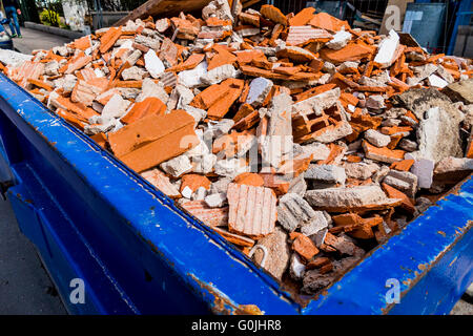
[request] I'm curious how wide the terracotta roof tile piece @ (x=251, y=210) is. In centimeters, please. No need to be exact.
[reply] 14 centimeters.
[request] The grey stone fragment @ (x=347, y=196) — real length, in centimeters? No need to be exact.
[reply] 23 centimeters.
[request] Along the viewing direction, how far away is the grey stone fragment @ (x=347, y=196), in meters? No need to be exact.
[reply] 0.93 meters.
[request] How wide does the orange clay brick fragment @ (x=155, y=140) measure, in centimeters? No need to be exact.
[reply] 14 centimeters.
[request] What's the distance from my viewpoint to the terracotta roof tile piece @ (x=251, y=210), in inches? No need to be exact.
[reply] 36 inches.
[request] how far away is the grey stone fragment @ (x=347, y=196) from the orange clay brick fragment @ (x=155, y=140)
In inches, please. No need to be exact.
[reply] 22 inches.
